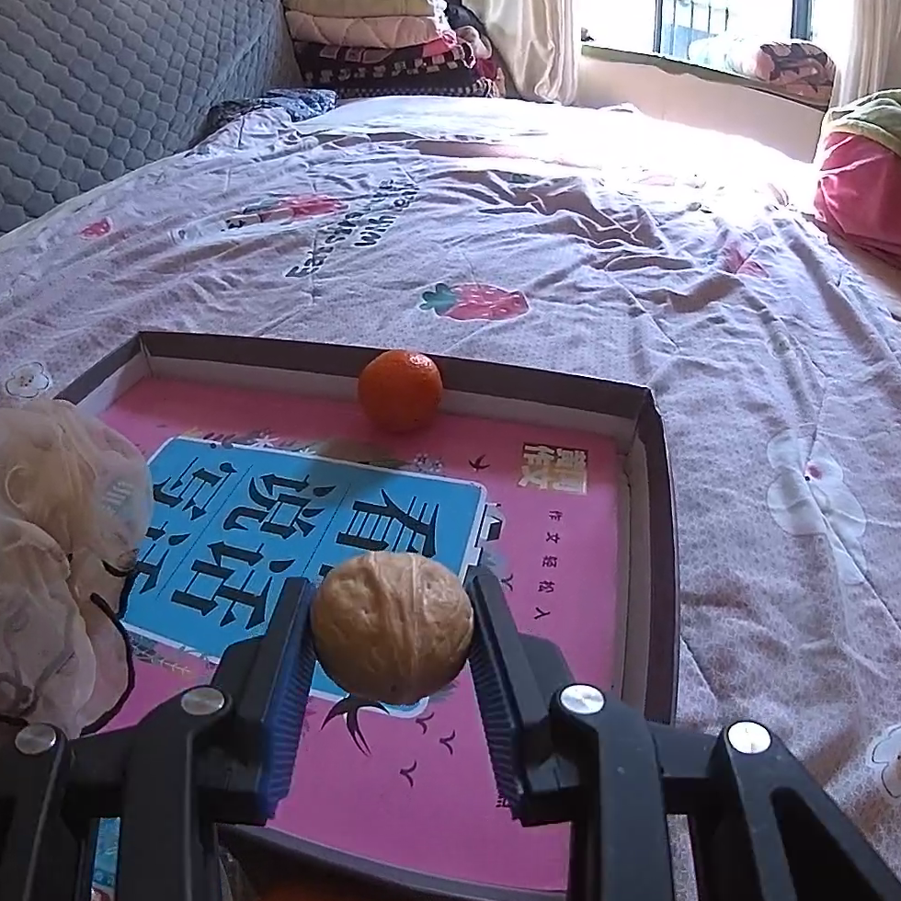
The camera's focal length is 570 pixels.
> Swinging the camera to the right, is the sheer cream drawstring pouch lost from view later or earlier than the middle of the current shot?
earlier
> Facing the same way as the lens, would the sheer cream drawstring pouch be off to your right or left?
left
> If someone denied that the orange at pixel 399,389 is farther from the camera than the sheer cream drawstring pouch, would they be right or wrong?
wrong
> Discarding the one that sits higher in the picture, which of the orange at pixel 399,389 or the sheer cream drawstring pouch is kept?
the sheer cream drawstring pouch
